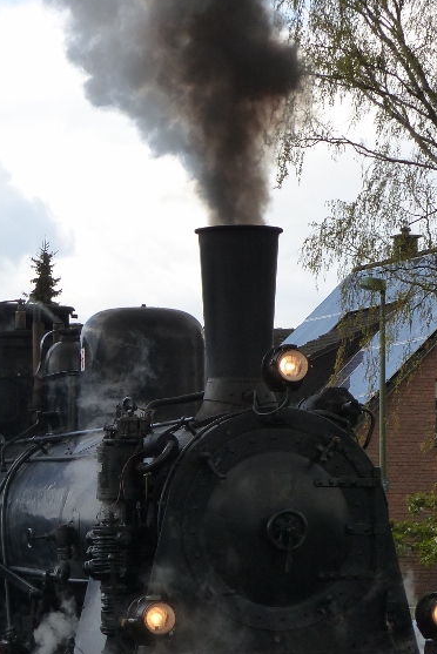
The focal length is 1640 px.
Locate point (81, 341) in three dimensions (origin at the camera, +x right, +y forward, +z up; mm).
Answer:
(-891, 10680, -91)

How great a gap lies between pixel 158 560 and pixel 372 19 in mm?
7291

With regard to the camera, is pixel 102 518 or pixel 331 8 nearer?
pixel 102 518

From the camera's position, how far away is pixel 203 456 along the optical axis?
859 centimetres

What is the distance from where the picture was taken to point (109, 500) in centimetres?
882

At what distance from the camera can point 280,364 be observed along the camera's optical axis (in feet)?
28.4

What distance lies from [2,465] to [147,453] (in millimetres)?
2660

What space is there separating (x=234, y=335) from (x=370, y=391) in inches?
732

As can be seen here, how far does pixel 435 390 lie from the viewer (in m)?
30.5

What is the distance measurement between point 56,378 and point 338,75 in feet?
13.9

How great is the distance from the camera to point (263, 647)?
855 centimetres

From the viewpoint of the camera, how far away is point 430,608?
29.3 feet

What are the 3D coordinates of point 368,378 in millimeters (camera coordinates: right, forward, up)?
(2398, 26376, -830)

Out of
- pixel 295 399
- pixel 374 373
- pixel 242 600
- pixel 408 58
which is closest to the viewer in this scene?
pixel 242 600

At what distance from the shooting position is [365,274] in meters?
15.3

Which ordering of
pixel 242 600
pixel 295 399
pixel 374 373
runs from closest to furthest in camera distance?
pixel 242 600 → pixel 295 399 → pixel 374 373

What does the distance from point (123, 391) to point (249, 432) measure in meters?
1.92

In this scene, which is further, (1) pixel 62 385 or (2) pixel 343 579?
(1) pixel 62 385

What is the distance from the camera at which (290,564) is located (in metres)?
8.68

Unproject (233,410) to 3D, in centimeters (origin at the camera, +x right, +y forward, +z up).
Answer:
(8, 889, -45)

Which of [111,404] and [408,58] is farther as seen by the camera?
[408,58]

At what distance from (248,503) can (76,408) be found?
101 inches

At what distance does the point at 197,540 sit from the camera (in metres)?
8.51
